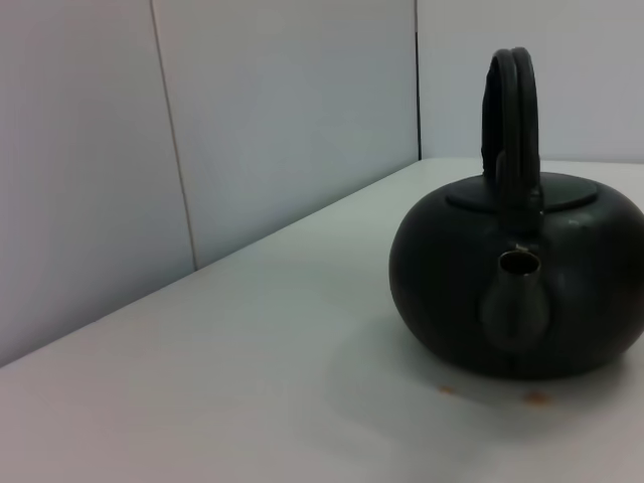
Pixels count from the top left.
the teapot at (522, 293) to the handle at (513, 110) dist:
8.4 cm
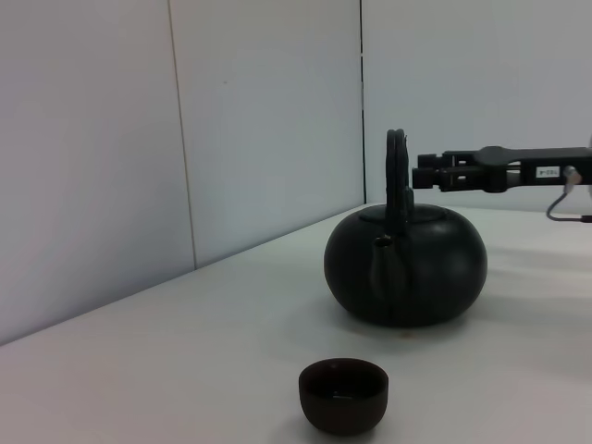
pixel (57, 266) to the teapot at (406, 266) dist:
32.5 cm
